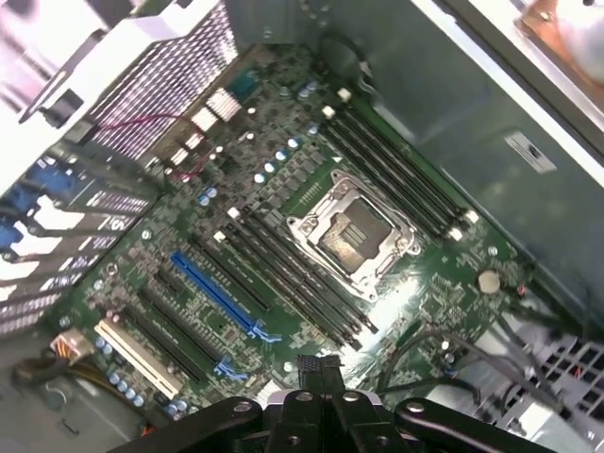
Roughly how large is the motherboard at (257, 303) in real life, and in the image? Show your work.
Physical size ~ 31.0 cm
Endpoints: (159, 407), (408, 144)
Size in pixels = sqrt((408 - 159)**2 + (407 - 144)**2) = 362 px
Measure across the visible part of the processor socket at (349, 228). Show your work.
Physical size ~ 8.3 cm
Endpoints: (319, 201), (390, 267)
Size in pixels = sqrt((390 - 319)**2 + (267 - 201)**2) = 97 px
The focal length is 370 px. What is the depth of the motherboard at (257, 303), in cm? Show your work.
Distance from the camera = focal length * physical size / size in pixels = 370 * 31.0 / 362 = 31.7 cm
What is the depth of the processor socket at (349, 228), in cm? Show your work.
Distance from the camera = focal length * physical size / size in pixels = 370 * 8.3 / 97 = 31.7 cm
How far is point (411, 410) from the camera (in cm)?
10.0
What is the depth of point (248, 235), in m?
0.318
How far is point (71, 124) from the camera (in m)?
0.168
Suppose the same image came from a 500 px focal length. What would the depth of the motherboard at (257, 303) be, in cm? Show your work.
Distance from the camera = focal length * physical size / size in pixels = 500 * 31.0 / 362 = 42.8 cm
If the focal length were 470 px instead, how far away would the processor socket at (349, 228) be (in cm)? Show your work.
Distance from the camera = focal length * physical size / size in pixels = 470 * 8.3 / 97 = 40.2 cm
